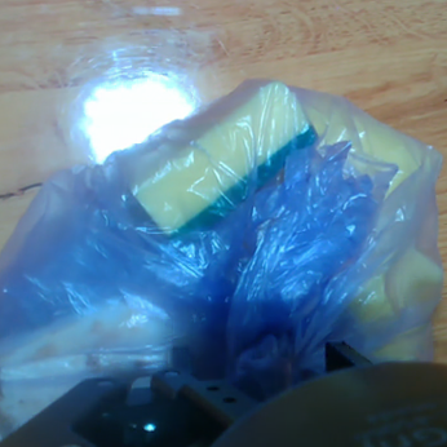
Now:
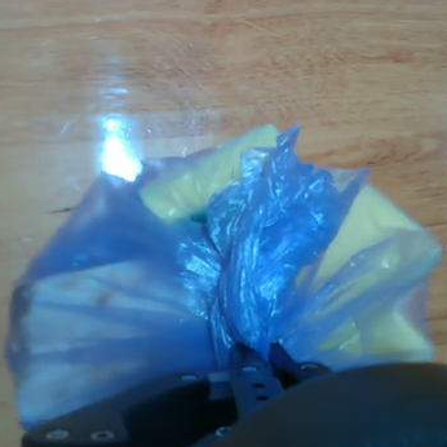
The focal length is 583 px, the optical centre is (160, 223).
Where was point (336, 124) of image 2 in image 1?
[392, 41]
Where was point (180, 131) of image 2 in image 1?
[147, 67]
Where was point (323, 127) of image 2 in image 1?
[372, 46]
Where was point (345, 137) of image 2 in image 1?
[407, 60]
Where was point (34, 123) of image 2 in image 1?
out of view
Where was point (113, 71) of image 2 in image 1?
out of view
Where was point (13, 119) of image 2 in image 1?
out of view
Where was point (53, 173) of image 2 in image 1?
out of view
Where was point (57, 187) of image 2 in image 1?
out of view
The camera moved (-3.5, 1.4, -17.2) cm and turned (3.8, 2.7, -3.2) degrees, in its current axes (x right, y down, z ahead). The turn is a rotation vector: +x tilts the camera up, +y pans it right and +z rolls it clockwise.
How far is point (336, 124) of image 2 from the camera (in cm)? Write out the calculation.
In image 1: (392, 41)
Lens distortion: small
Corrected for the turn = (392, 41) rotated by (-3.8, -2.7, 3.2) degrees = (365, 97)
Parallax in x = 365 - 336 = 29 px
Pixels from centre = 365 - 160 = 205 px
Depth = (focal length * move right - pixels from centre * move ahead) / parallax = (583 * (-3.5) - 205 * (-17.2)) / 29 = (-2040.5 - (-3526)) / 29 = 1485.5 / 29 = 51.2 cm
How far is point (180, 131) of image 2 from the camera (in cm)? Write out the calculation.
In image 1: (147, 67)
Lens distortion: small
Corrected for the turn = (147, 67) rotated by (-3.8, -2.7, 3.2) degrees = (127, 106)
Parallax in x = 127 - 180 = -53 px
Pixels from centre = 127 - 160 = -33 px
Depth = (focal length * move right - pixels from centre * move ahead) / parallax = (583 * (-3.5) - (-33) * (-17.2)) / (-53) = (-2040.5 - 567.6) / (-53) = -2608.1 / (-53) = 49.2 cm
